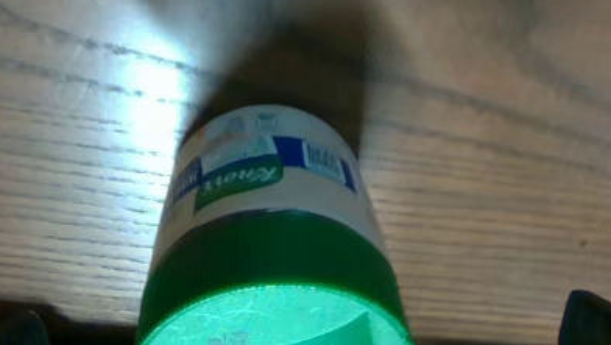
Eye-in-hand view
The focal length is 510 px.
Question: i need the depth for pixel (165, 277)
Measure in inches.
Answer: 4.5 inches.

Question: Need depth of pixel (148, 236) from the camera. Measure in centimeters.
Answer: 19.4 centimeters.

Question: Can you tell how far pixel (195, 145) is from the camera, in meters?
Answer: 0.156 meters.

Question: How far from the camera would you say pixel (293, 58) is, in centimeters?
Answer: 16.1 centimeters.

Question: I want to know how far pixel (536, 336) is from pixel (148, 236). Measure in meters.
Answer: 0.189 meters.

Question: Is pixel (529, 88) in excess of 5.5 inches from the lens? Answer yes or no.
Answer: Yes.

